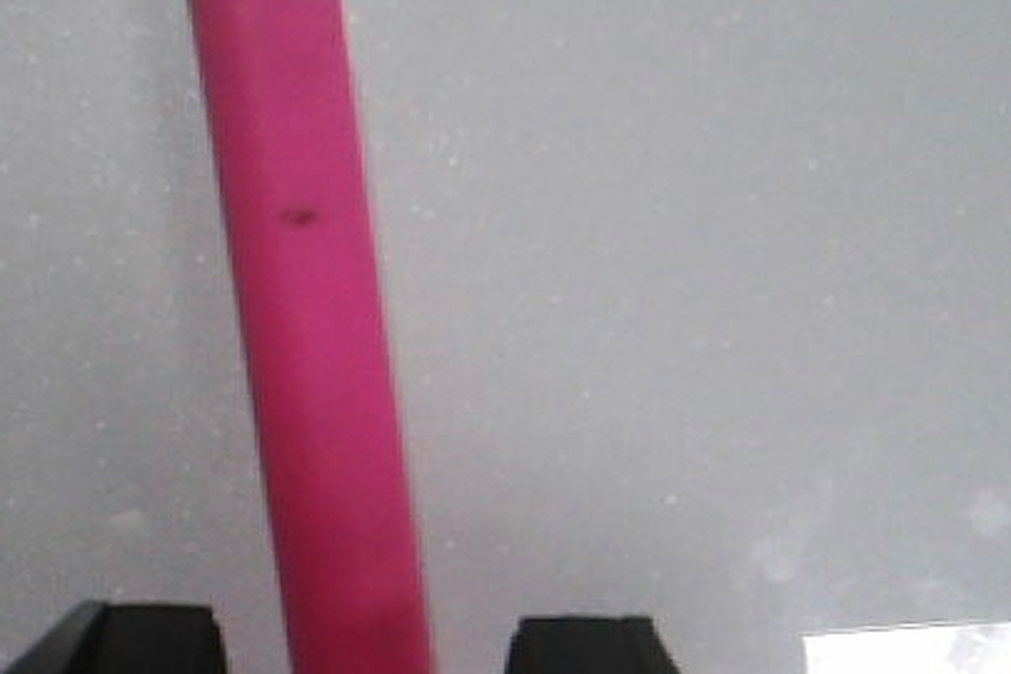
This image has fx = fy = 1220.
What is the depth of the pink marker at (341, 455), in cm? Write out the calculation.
Actual size ≈ 1.5 cm
Opposite edges: (262, 467), (403, 447)
Size in the image = √((403 - 262)² + (467 - 447)²) = 142 px
Depth = focal length · actual size / size in the image = 1220 · 1.5 / 142 = 12.9 cm
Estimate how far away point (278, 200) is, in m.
0.13
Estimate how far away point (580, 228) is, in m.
0.14
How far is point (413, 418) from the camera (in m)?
0.14
